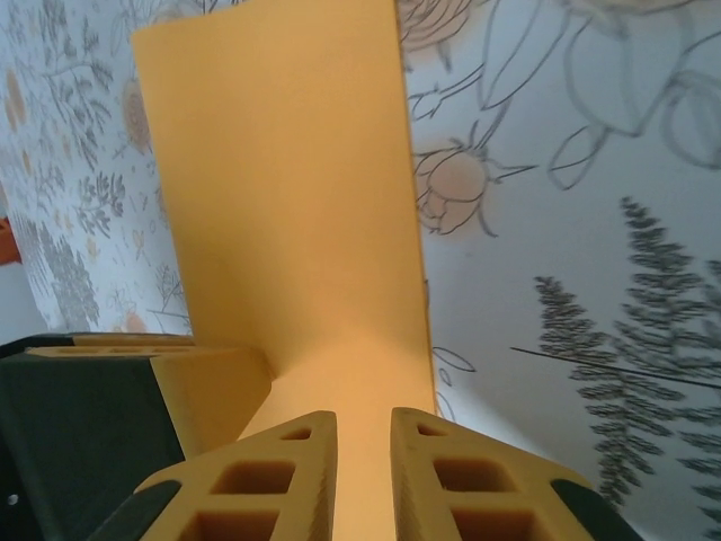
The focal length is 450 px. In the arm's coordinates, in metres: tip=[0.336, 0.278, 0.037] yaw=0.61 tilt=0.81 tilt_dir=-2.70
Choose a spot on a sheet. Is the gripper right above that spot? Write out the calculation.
Sheet: pixel (282, 192)
Spot straight below the gripper: (426, 390)
Gap right in the picture ≈ -0.048 m
Gap up in the picture ≈ 0.043 m
Picture right, in the arm's axes = (cos(yaw), sin(yaw)) = (cos(0.61), sin(0.61)) = (0.820, 0.573)
Picture up, in the arm's axes = (-sin(yaw), cos(yaw)) = (-0.573, 0.820)
Move = gap right × picture right + gap up × picture up = -0.048 × (0.820, 0.573) + 0.043 × (-0.573, 0.820) = (-0.064, 0.008) m
Goal = tip + move = (0.336, 0.278) + (-0.064, 0.008) = (0.272, 0.286) m
Distance to move = √((-0.064)² + 0.008²) = 0.064 m
Lined up (within 0.02 m)? 0.064 ≥ 0.02, so no
